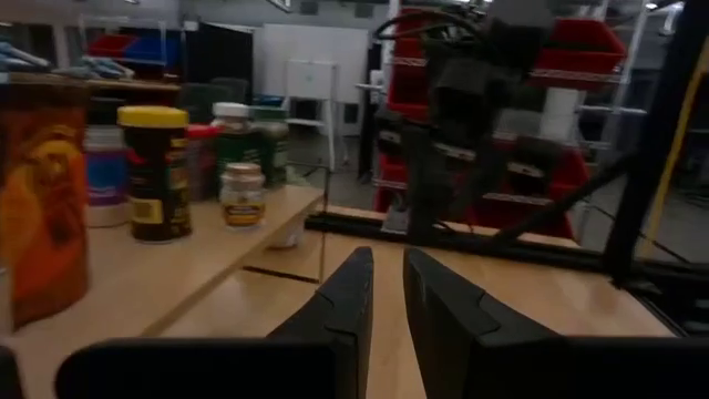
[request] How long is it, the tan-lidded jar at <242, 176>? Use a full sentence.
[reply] The span of the tan-lidded jar at <242, 176> along its longest direction is 59 mm.
